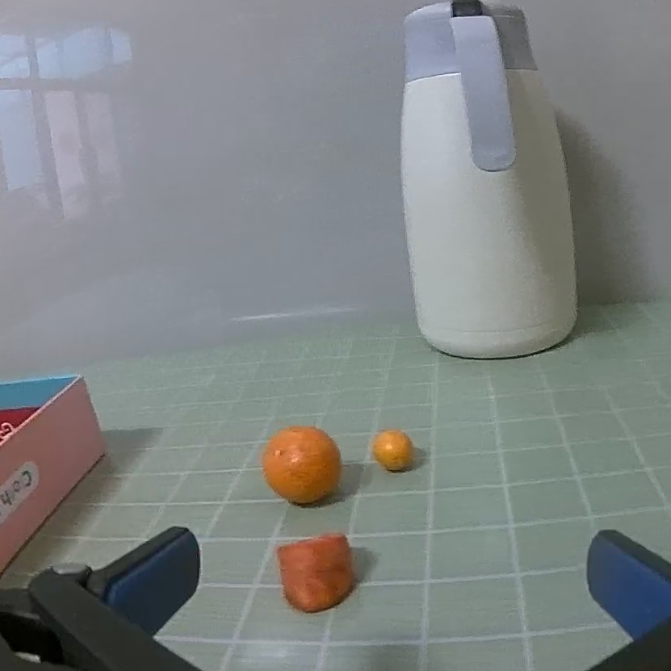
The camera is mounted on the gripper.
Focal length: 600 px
Question: For an arm entering from the right edge of the camera's view, which of the grey-blue lid or the orange-red chunk is first in line?
Answer: The grey-blue lid.

Question: With image rows numbered from the top starting at zero, is the row number of the small orange seen at (391, 450) larger than that of the grey-blue lid?
Answer: Yes.

Question: Tap the grey-blue lid on its side farthest from the orange-red chunk. Does it scoot left or right as the camera sees it?
Answer: Left.

Question: If you spun the picture half a turn, which of the small orange seen at (391, 450) or the grey-blue lid would sit higher in the frame?
Answer: The small orange.

